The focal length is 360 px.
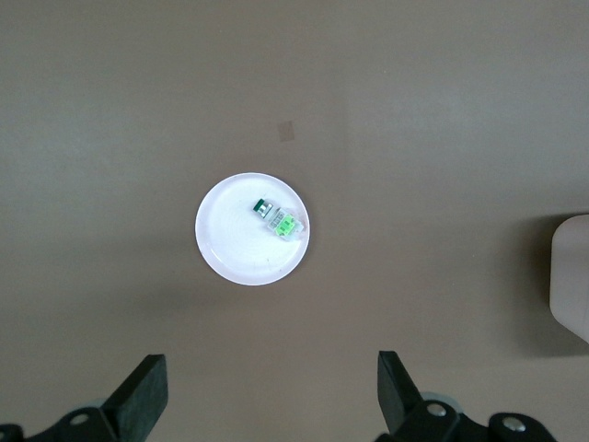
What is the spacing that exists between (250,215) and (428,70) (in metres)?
0.36

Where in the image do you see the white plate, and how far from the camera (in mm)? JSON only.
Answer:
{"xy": [239, 253], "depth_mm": 589}

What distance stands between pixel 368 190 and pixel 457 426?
502 millimetres

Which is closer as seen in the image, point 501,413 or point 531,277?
point 501,413

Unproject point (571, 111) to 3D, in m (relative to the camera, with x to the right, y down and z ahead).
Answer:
(0.439, -0.181, 0.567)

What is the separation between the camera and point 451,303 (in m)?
0.61

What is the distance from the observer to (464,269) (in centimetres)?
60.2

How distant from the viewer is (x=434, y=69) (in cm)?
55.6

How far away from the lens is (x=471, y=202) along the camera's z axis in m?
0.59

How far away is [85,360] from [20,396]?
0.442ft

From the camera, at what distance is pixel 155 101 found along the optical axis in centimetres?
56.0

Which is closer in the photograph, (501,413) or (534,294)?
(501,413)

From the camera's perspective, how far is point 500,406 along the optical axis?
63.9cm

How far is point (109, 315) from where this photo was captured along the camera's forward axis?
60.8 cm

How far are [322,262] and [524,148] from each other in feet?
1.24

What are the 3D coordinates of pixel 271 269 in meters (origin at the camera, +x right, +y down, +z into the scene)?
(-0.042, 0.073, 0.589)

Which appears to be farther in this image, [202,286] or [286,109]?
[202,286]

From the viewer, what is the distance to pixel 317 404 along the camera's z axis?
63.4 cm
